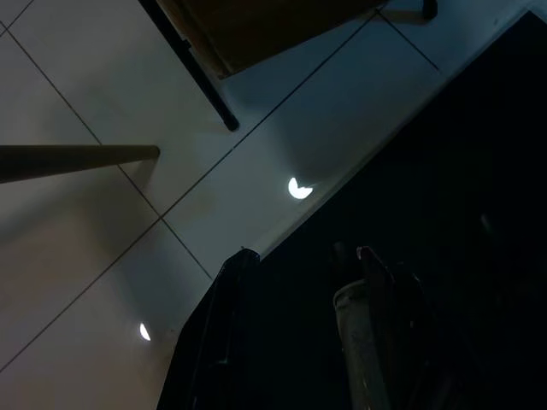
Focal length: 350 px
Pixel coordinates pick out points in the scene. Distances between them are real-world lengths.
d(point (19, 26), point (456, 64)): 97.2 cm.
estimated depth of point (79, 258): 77.0 cm.
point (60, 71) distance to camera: 77.8 cm.
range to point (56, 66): 78.0 cm.
